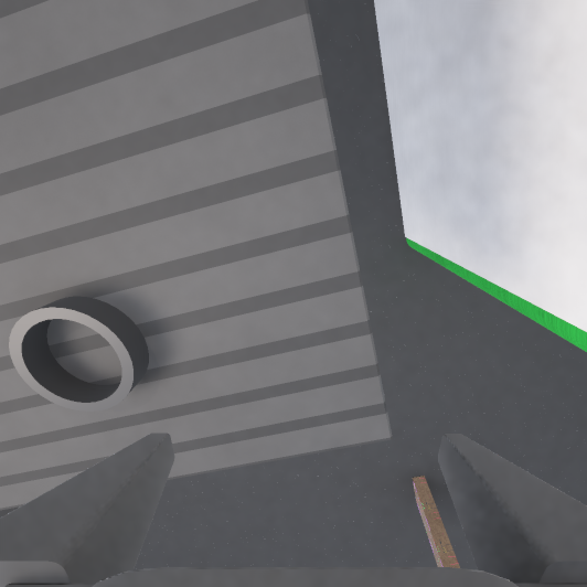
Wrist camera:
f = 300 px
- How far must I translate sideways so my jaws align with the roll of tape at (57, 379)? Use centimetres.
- 21.3 centimeters to the left
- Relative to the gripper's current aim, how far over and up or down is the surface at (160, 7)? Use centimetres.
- 8.4 centimeters to the left; 18.2 centimeters up
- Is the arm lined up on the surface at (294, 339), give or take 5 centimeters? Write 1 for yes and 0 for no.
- 1
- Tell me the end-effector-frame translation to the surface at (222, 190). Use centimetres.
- 5.9 centimeters to the left; 8.4 centimeters up; 14.3 centimeters forward
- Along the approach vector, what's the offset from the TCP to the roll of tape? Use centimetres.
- around 13.4 centimeters
